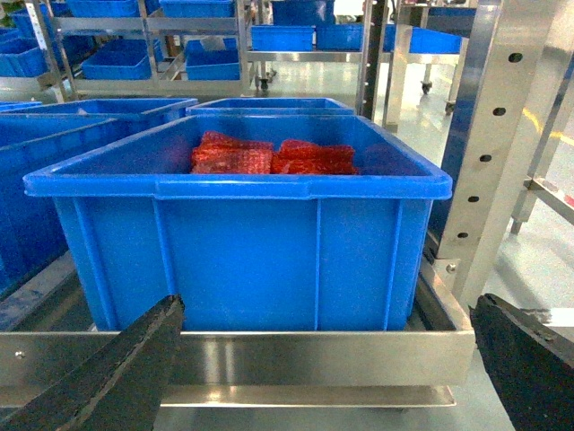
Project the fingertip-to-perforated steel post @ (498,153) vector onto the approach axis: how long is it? approx. 28.8 cm
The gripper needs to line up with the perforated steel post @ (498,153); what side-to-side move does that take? 20.0 cm to the right
